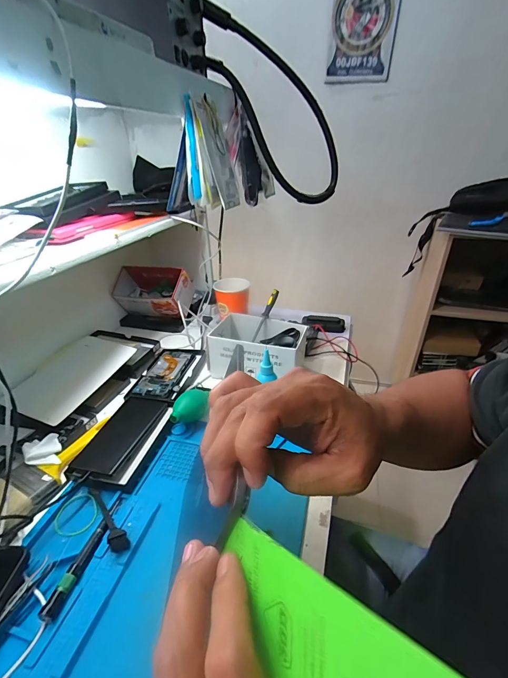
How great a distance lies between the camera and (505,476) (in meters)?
0.25

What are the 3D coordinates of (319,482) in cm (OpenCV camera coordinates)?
(3.9, 8.8, 19.4)

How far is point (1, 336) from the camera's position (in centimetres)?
60.5

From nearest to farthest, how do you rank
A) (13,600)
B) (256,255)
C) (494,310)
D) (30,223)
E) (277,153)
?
(13,600), (30,223), (494,310), (277,153), (256,255)

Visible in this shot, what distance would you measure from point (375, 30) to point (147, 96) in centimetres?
123.4

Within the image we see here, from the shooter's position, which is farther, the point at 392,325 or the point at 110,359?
the point at 392,325

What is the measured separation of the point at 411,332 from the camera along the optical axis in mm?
1600

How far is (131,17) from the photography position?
57.5 cm

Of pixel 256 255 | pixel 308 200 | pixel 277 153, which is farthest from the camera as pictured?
pixel 256 255

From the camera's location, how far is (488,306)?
1109mm

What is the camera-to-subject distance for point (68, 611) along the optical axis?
32.1 centimetres

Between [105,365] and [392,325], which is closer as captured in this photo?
[105,365]

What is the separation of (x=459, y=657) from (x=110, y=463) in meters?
0.43

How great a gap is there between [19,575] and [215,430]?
0.32 m

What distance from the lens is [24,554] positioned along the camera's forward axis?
345mm

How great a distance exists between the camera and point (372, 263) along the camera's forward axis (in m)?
1.41

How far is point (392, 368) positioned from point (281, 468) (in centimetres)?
170.6

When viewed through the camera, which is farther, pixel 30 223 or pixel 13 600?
pixel 30 223

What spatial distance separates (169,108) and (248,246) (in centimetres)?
105.7

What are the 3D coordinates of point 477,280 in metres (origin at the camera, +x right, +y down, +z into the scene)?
(0.738, -0.190, 1.085)

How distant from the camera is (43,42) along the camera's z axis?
0.30m

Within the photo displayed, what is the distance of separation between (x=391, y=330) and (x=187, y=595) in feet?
5.46

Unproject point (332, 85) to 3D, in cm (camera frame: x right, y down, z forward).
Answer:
(30.3, -98.1, 130.0)
